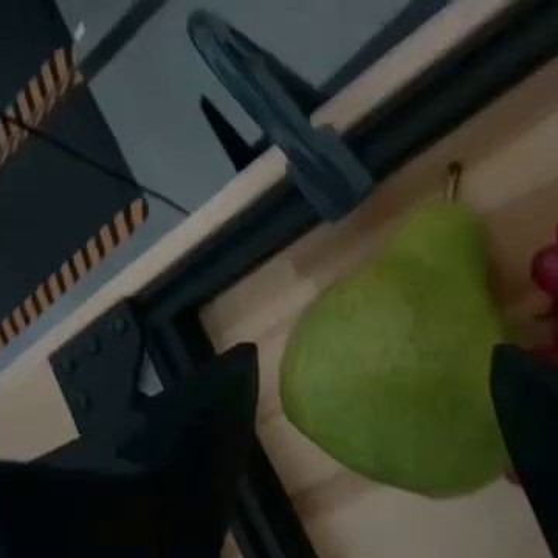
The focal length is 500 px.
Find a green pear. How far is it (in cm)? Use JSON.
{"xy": [400, 360], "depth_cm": 12.8}
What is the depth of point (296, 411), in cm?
14.0
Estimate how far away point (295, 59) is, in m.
0.216
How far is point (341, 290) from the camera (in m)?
0.143
